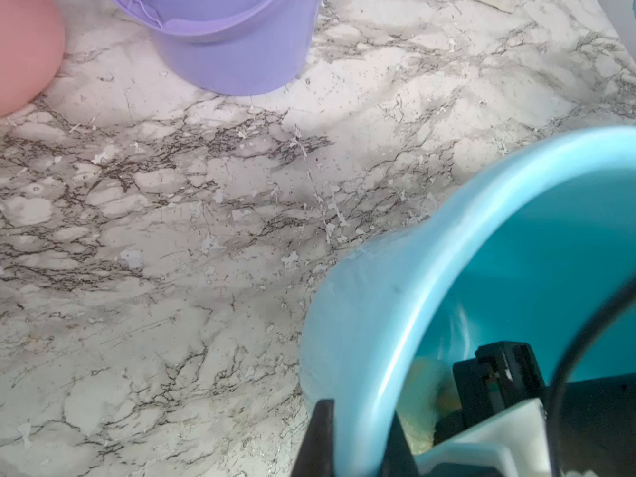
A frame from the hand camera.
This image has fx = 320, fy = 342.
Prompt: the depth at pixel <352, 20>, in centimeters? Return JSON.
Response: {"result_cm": 38.3}

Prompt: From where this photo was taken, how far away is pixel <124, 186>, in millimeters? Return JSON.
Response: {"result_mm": 282}

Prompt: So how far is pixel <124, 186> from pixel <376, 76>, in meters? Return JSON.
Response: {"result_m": 0.279}

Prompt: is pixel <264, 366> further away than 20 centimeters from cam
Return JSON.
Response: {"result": true}

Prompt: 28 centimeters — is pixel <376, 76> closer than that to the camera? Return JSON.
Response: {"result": false}

